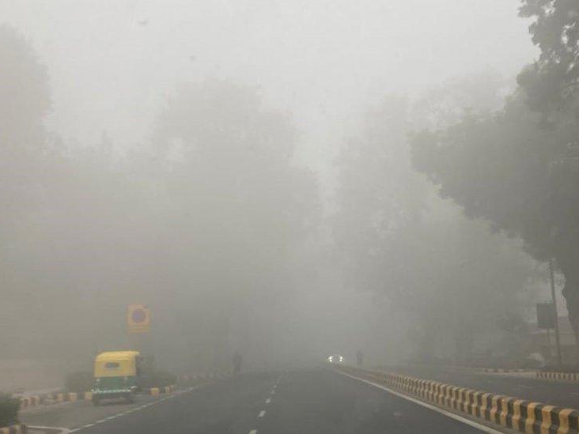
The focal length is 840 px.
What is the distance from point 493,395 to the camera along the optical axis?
18.8 m

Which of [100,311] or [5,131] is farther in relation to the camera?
[100,311]

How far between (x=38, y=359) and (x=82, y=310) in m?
6.15

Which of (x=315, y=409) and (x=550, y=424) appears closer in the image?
(x=550, y=424)

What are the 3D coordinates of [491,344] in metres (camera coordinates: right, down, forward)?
(18.12, 11.42, 75.14)

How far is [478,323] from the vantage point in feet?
208

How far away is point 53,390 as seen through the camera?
44.0 meters

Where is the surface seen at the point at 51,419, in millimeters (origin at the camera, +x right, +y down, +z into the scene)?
(-7237, 6170, 25917)

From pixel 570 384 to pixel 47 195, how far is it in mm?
32429

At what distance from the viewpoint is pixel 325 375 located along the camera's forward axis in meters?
53.8

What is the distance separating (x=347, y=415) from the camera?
2092cm

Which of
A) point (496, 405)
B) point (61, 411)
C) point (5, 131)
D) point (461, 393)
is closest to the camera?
point (496, 405)

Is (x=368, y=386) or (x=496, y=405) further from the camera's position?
(x=368, y=386)

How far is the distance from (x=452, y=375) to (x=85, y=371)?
18.8 m

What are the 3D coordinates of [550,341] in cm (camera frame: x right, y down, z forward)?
(1914, 915, 6127)

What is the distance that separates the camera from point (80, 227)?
55249 mm

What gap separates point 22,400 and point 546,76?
23.7 meters

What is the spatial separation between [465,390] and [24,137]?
36.4 metres

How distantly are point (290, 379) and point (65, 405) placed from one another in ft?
58.5

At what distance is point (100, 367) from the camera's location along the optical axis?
33.6 meters

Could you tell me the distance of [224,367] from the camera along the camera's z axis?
72.7 meters

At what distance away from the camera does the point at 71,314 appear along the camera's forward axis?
55.0m

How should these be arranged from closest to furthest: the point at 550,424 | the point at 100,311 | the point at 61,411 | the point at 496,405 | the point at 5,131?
the point at 550,424
the point at 496,405
the point at 61,411
the point at 5,131
the point at 100,311
